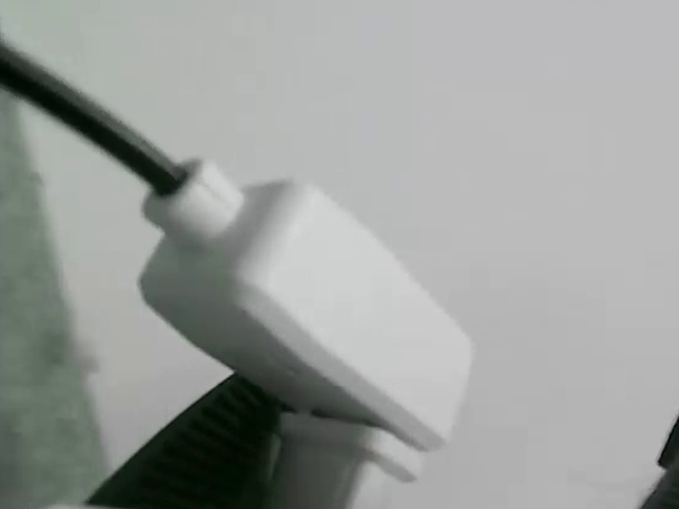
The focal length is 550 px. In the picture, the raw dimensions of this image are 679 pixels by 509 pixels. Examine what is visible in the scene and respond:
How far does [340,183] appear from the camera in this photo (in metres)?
0.260

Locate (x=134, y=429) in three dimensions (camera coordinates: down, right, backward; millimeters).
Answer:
(72, -84, -232)

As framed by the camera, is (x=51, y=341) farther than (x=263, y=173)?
No

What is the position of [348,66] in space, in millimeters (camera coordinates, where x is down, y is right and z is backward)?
(-89, 4, -259)

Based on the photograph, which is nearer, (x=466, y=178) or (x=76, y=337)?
(x=76, y=337)

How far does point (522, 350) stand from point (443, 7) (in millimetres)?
184

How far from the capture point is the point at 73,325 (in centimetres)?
20.2

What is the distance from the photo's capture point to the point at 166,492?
8.2 centimetres

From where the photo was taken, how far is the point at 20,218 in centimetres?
17.6

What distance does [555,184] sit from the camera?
11.70 inches

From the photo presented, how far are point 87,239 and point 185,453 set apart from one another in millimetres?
158

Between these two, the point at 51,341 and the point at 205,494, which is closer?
the point at 205,494

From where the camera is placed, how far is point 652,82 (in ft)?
1.020

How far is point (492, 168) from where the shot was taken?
286mm

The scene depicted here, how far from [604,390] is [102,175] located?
0.287 meters

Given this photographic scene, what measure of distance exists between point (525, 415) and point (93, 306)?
0.737 ft

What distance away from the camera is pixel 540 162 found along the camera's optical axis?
0.293m
